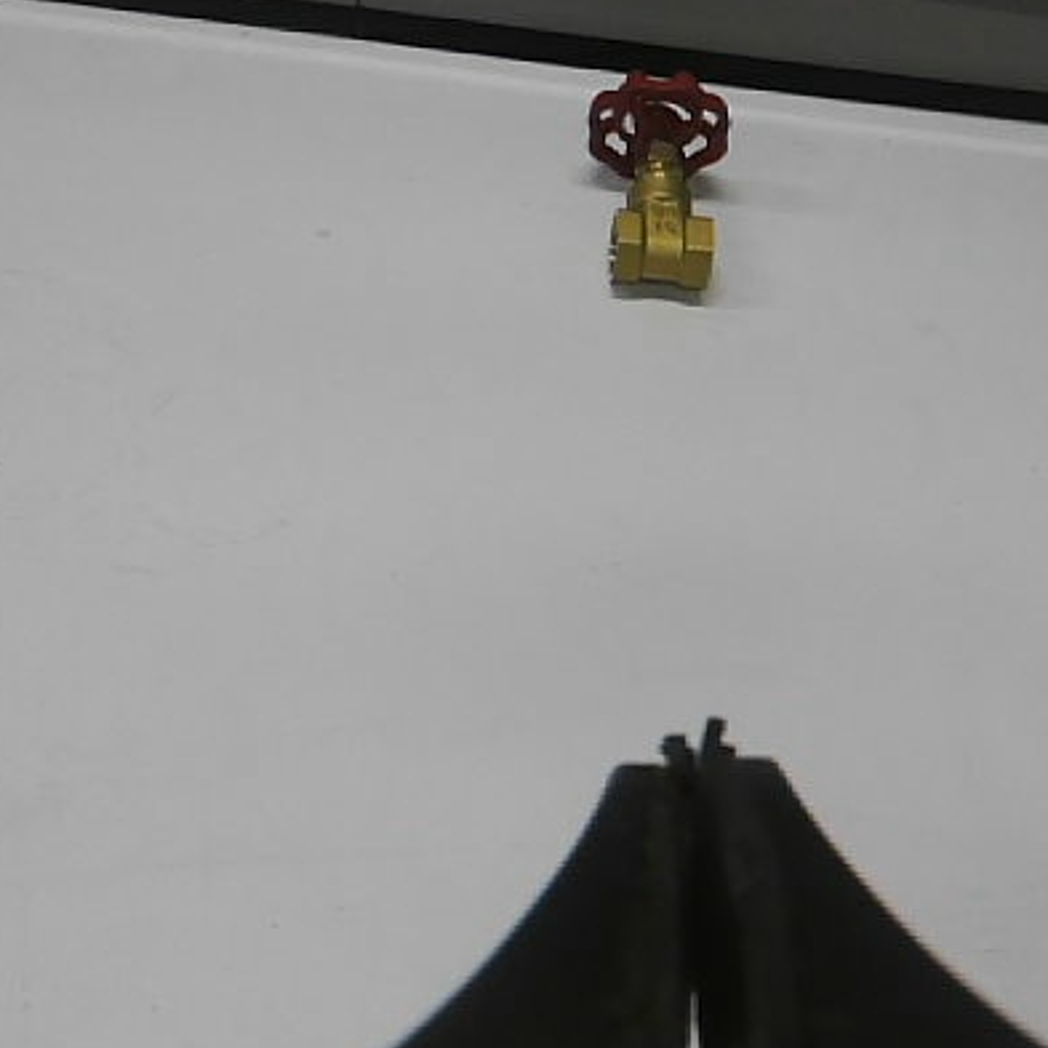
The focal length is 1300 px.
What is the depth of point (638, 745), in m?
0.35
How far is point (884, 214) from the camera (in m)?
0.52
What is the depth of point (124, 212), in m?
0.45
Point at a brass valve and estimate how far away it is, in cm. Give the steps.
Location: (660, 129)
Endpoints: (650, 281), (661, 81)
Size in pixels = sqrt((661 - 650)^2 + (281 - 81)^2) = 200 px
Physical size: about 7.2 cm
Distance = focal length * physical size / size in pixels = 1300 * 7.2 / 200 = 46.8 cm
